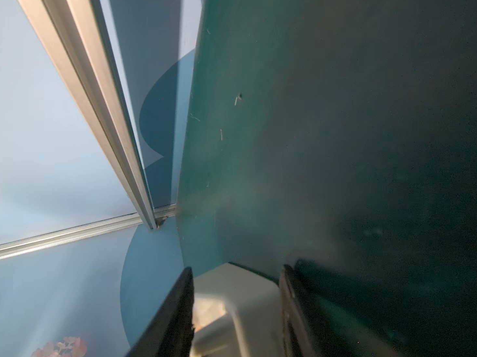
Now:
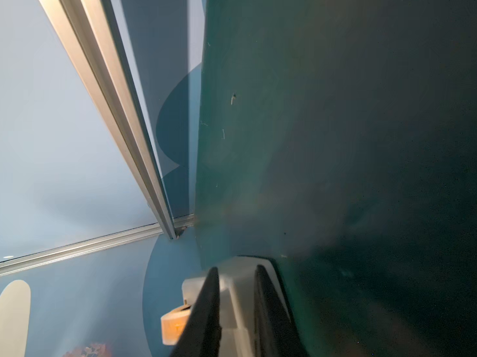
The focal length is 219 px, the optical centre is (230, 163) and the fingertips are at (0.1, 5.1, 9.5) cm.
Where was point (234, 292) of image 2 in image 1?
[239, 320]
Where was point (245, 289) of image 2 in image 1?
[253, 319]
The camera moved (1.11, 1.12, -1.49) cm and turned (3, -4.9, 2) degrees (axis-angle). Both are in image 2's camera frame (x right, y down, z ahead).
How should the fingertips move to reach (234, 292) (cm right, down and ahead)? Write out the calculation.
Match in image 1: (239, 320)
Lens distortion: small
With the camera's turn undone = (239, 320) rotated by (-3, 4.9, -2) degrees = (265, 339)
Shift in y = 339 − 292 = 47 px
Pixels from centre = 339 − 163 = 176 px
Depth = (focal length × move down − pixels from centre × move ahead) ÷ shift = (219 × 1.12 − 176 × (-1.49)) ÷ 47 = (245.28 − (-262.24)) ÷ 47 = 507.52 ÷ 47 = 10.8 cm
Right of the camera ≈ 0.2 cm
Down from the camera ≈ 6.0 cm
Offset = (right, down, depth) − fingertips = (0.2, 6.0, 10.8) − (0.1, 5.1, 9.5) = (0.1, 0.9, 1.3) cm
Would the fingertips close on that exact spot? maybe
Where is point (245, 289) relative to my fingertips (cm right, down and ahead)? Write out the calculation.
Match in image 1: (253, 319)
Lens distortion: small
With the camera's turn undone = (253, 319) rotated by (-3, 4.9, -2) degrees = (279, 338)
Shift in y = 338 − 289 = 49 px
Pixels from centre = 338 − 163 = 175 px
Depth = (focal length × move down − pixels from centre × move ahead) ÷ shift = (219 × 1.12 − 175 × (-1.49)) ÷ 49 = (245.28 − (-260.75)) ÷ 49 = 506.03 ÷ 49 = 10.3 cm
Right of the camera ≈ 0.7 cm
Down from the camera ≈ 5.6 cm
Offset = (right, down, depth) − fingertips = (0.7, 5.6, 10.3) − (0.1, 5.1, 9.5) = (0.6, 0.5, 0.8) cm
Would the fingertips close on that exact spot? yes
